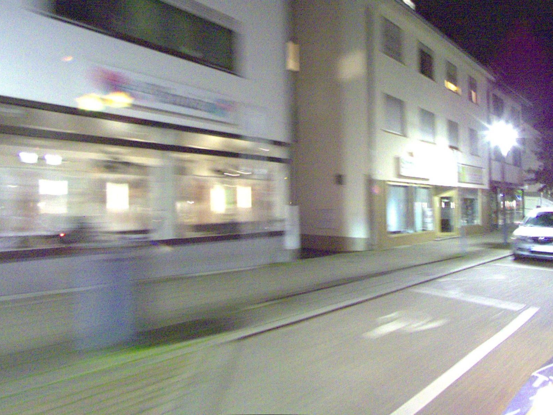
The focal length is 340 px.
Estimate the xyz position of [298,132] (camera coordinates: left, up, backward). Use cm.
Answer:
(-92, 300, -1419)

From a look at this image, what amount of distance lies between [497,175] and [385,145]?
13.0 m

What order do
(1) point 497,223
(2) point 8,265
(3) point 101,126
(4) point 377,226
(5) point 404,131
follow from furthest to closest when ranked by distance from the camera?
1. (1) point 497,223
2. (5) point 404,131
3. (4) point 377,226
4. (3) point 101,126
5. (2) point 8,265

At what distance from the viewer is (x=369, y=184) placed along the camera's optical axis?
471 inches

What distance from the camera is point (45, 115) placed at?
6.08 m

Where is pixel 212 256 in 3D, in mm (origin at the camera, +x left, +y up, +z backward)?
(1449, -1063, -7699)

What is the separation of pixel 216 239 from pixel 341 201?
628cm

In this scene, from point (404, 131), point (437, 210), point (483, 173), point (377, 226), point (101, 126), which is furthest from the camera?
point (483, 173)

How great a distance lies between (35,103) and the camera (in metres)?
5.44

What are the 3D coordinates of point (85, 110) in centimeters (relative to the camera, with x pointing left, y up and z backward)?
(336, 164, -595)

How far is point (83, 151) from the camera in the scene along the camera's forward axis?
9763mm

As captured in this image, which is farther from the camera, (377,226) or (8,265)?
(377,226)

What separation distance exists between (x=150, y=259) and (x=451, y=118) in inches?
634

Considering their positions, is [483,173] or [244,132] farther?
[483,173]

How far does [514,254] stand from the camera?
10.9 meters

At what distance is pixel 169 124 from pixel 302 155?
7.78 m

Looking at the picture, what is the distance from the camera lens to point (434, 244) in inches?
527

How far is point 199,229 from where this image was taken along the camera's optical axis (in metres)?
10.6

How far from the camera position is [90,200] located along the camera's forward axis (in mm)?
6204

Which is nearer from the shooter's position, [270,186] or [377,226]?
[270,186]

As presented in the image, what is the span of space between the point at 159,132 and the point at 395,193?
963 cm

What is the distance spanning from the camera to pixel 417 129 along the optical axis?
47.5 ft

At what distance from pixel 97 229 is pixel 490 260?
9.91 meters
